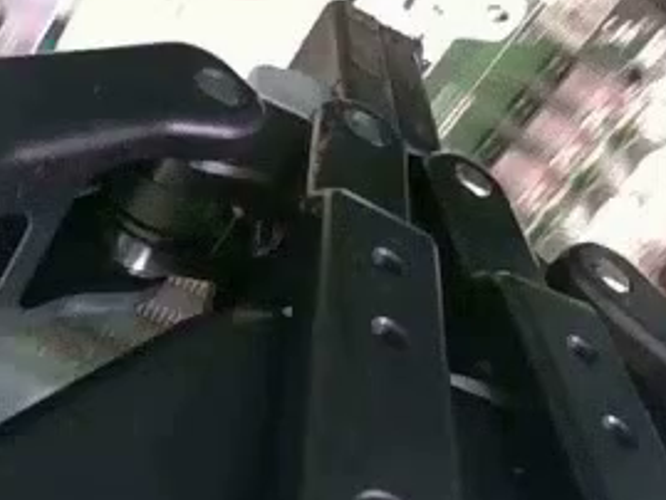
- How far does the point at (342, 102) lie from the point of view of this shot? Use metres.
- Roughly 0.122 metres from the viewpoint.
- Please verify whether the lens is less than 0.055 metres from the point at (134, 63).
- Nope.
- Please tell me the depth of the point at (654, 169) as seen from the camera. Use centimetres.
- Around 20.0 centimetres.
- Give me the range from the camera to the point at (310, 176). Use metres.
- Roughly 0.107 metres.
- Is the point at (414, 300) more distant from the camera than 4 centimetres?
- Yep.
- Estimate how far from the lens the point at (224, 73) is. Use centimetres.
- 11.3 centimetres, roughly.
